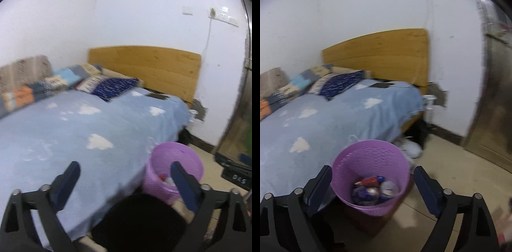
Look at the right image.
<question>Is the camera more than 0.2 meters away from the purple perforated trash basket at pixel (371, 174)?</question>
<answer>yep</answer>
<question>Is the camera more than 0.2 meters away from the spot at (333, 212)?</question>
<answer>yep</answer>
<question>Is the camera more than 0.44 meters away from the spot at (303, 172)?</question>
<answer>nope</answer>
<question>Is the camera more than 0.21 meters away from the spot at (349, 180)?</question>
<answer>yep</answer>
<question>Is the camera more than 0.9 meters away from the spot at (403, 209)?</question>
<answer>nope</answer>
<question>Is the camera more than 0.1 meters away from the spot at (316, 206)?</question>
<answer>nope</answer>
